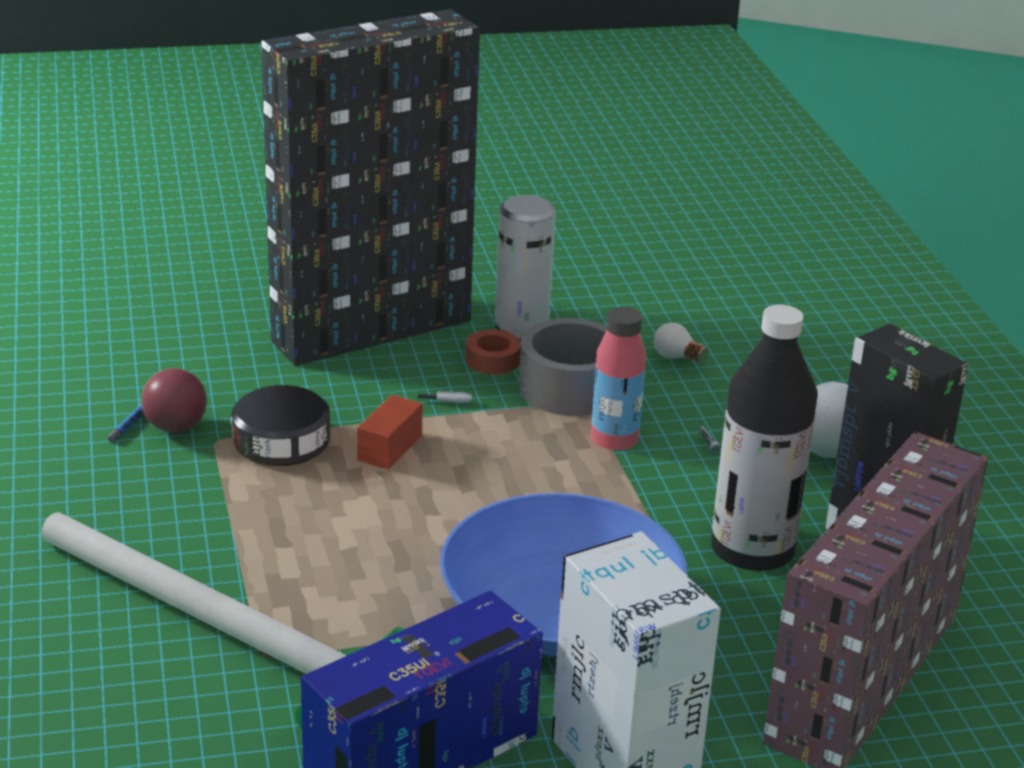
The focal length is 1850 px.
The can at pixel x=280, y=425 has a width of 0.08 metres.
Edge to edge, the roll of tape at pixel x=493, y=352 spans 0.05 metres.
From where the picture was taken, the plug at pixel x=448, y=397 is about 1.68 metres away.
